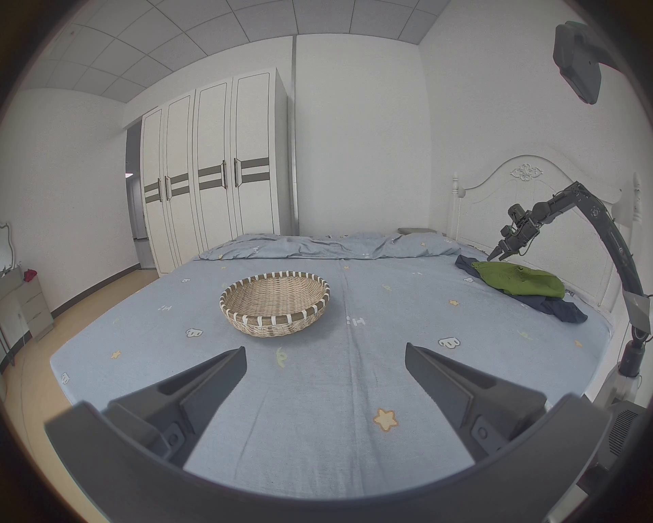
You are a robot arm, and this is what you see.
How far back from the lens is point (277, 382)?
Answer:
0.26 metres
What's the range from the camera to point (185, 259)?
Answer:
1.50 metres
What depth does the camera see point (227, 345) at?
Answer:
0.34 metres
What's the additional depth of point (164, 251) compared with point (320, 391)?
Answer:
1.21 metres
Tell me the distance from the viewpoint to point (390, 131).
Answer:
1.59 metres
